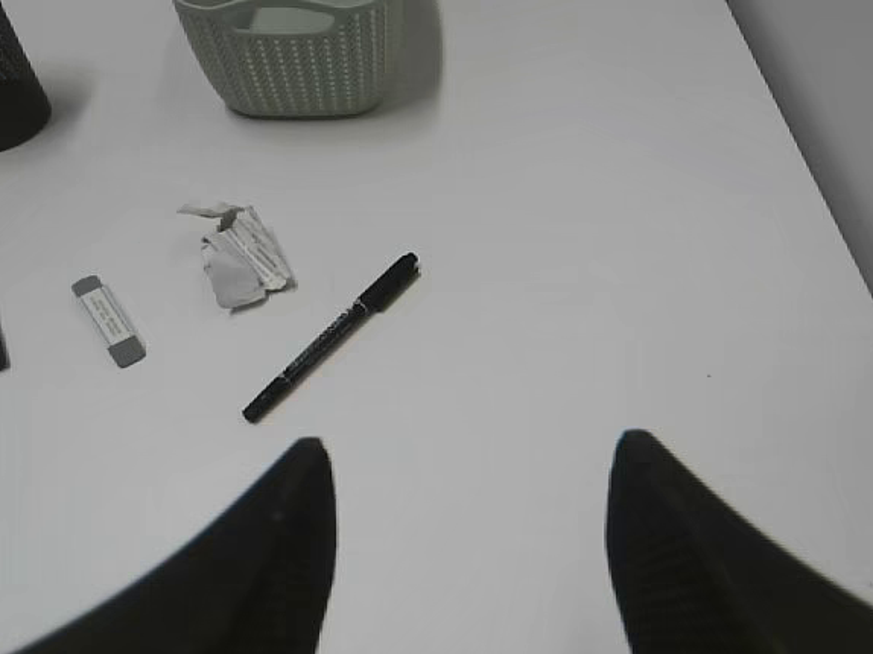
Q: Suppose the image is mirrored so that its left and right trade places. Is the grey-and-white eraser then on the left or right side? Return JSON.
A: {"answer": "right"}
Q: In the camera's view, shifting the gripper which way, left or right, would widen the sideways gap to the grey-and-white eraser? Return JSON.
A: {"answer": "right"}
